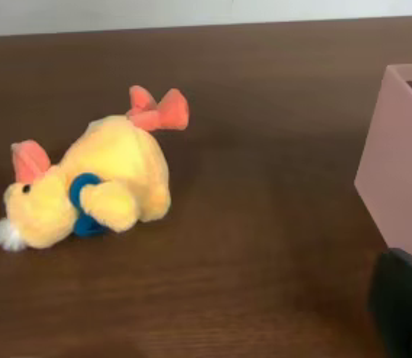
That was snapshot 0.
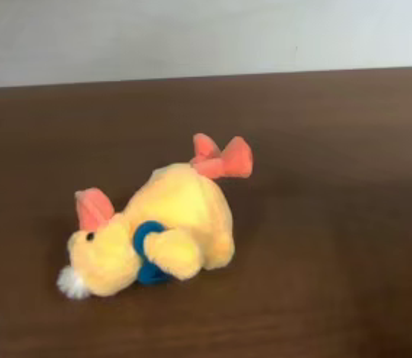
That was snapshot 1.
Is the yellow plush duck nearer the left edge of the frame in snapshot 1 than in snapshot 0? no
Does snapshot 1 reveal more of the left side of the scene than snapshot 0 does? yes
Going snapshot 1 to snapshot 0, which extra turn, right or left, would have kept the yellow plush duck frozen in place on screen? left
